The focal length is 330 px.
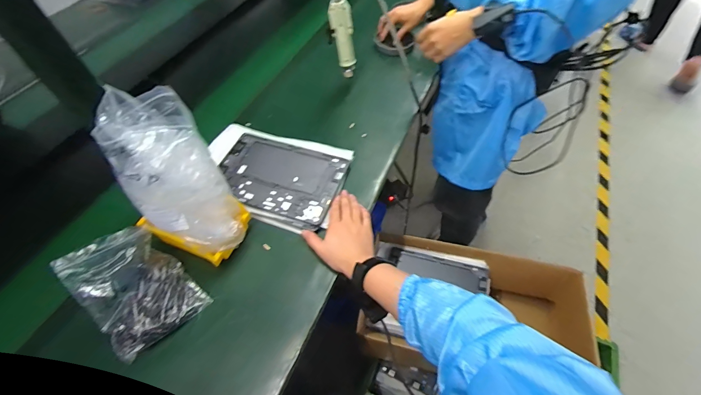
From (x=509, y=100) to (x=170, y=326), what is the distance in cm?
75.9

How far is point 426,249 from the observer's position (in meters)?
0.892

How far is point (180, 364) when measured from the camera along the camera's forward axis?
1.597 feet

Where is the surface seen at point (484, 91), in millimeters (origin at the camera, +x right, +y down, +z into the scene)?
(287, -228, 704)

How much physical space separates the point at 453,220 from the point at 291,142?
612 millimetres

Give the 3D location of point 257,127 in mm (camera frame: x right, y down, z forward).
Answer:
(-216, -163, 766)

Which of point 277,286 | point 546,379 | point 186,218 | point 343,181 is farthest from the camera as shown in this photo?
point 343,181

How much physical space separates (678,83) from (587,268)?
1304 mm

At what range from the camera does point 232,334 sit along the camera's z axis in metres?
0.507

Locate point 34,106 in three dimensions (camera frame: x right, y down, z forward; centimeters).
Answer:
(-91.6, -26.4, 95.4)

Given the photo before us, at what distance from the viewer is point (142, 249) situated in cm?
49.6

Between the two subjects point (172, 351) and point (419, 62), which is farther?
point (419, 62)

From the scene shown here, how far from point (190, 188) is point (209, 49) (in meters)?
0.816

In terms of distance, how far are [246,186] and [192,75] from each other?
553mm

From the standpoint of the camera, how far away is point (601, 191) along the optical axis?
4.697 ft

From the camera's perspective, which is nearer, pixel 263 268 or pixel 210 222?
pixel 210 222

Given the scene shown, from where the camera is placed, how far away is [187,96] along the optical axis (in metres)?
0.922

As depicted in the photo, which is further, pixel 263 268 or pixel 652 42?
pixel 652 42

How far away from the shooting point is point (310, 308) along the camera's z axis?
0.520m

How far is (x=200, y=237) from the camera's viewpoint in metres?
0.508

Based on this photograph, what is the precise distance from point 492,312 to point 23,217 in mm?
955

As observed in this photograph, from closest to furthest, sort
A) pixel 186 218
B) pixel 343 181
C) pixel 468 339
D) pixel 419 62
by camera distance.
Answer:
pixel 468 339 → pixel 186 218 → pixel 343 181 → pixel 419 62

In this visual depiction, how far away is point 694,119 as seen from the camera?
1725 millimetres
